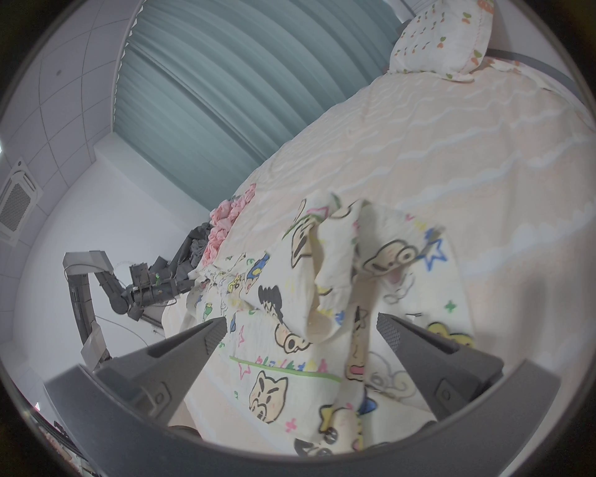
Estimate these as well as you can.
**Question:** Tell me the distance from the viewpoint to the point at [377, 229]. No need to be exact.
**Answer:** 0.10 meters.

**Question:** Tell me how far into the scene the point at [209, 194] sits, measured from the camera. No need to be exact.
**Answer:** 2.21 meters.

**Question:** the depth at the point at [259, 214]? No need to be exact.
**Answer:** 0.45 meters.

